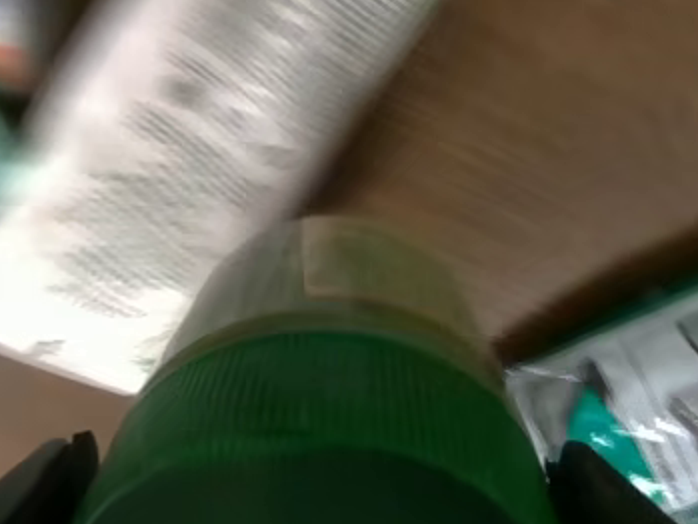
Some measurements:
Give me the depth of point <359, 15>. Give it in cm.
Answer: Around 13.9cm.
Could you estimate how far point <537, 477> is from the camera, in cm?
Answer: Around 8.6cm.
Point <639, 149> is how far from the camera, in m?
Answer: Around 0.187m.
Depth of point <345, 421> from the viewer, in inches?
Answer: Around 2.8in.
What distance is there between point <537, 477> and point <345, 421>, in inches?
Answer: Around 1.2in.
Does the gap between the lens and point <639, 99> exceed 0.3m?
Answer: Nope.
